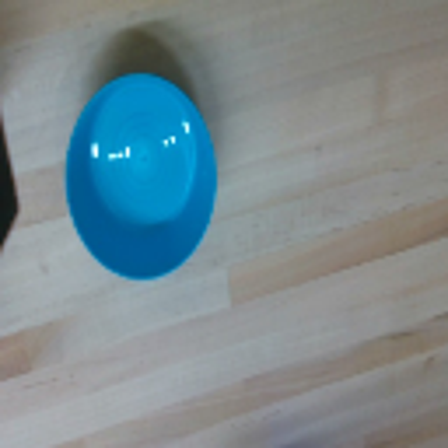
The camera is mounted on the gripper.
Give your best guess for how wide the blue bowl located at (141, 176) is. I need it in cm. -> Just about 11.8 centimeters.
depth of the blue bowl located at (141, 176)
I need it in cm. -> About 37.7 centimeters.
